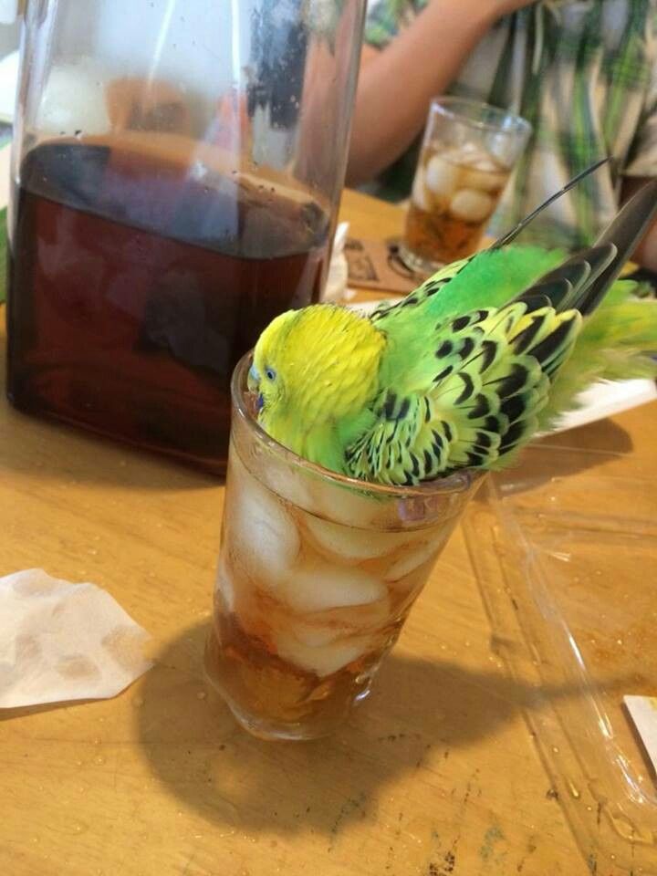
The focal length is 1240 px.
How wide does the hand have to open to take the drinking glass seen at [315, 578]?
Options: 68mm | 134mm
68mm
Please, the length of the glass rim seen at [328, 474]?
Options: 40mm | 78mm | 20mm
78mm
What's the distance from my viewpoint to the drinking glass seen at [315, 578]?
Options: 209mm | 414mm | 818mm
414mm
